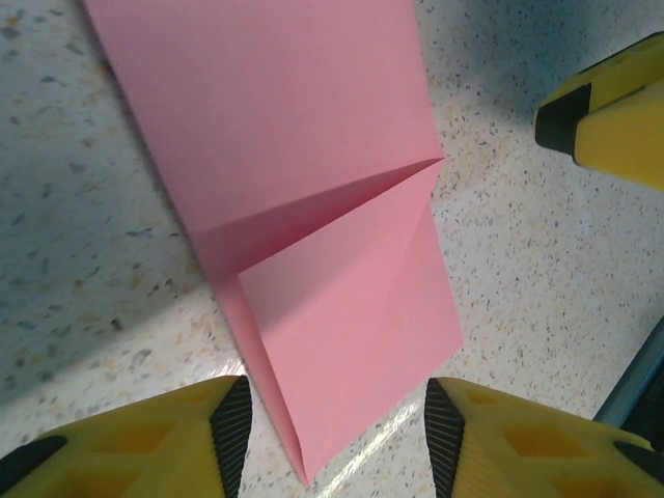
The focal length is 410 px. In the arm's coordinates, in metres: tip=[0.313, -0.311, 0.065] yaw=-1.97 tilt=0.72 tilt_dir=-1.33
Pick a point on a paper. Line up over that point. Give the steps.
Paper: pixel (302, 136)
Spot straight below the gripper: (252, 342)
Error right in the image ≈ 0.018 m
Error up in the image ≈ 0.070 m
Image right, in the arm's axes = (cos(yaw), sin(yaw)) = (cos(-1.97), sin(-1.97)) = (-0.389, -0.921)
Image up, in the arm's axes = (-sin(yaw), cos(yaw)) = (0.921, -0.389)
Move = error right × image right + error up × image up = 0.018 × (-0.389, -0.921) + 0.070 × (0.921, -0.389) = (0.057, -0.044) m
Goal = tip + move = (0.313, -0.311) + (0.057, -0.044) = (0.370, -0.355) m
Distance to move = √(0.057² + (-0.044)²) = 0.072 m
Lined up before the move (within 0.02 m)? 0.072 ≥ 0.02, so no
